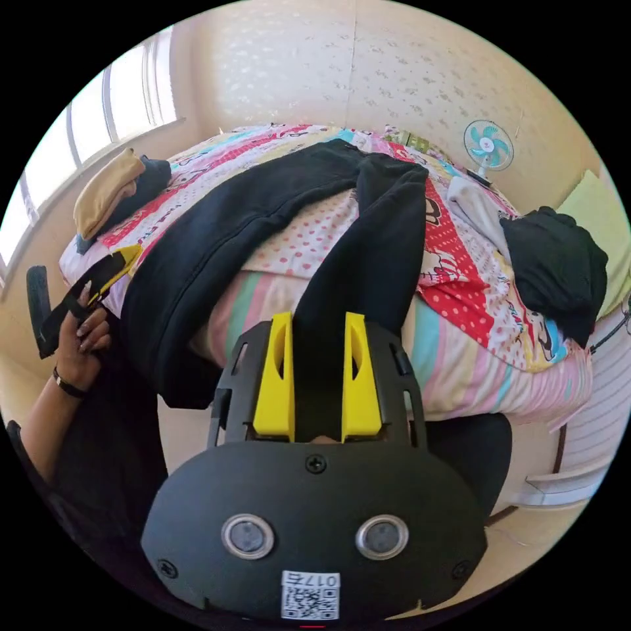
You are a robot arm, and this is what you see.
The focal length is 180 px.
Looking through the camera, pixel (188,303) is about 0.178 metres away.
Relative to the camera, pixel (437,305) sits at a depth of 0.193 metres.
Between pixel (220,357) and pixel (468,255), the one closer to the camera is pixel (220,357).
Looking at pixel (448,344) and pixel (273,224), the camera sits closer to pixel (448,344).
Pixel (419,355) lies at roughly 0.177 metres from the camera.
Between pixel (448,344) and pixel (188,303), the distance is 0.299 metres.
